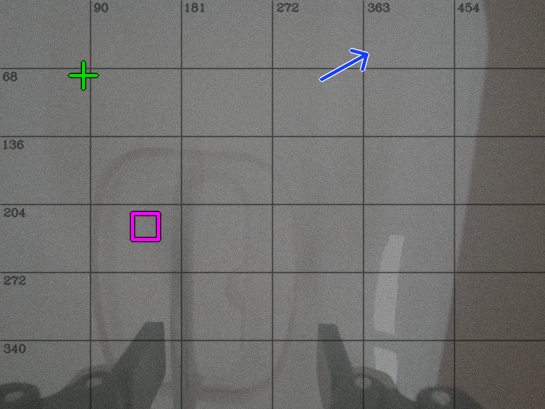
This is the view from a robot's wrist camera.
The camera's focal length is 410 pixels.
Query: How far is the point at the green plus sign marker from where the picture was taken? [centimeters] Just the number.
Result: 16.9
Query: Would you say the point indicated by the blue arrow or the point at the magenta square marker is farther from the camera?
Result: point at the magenta square marker
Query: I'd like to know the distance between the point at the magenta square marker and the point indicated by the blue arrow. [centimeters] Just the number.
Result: 12.0
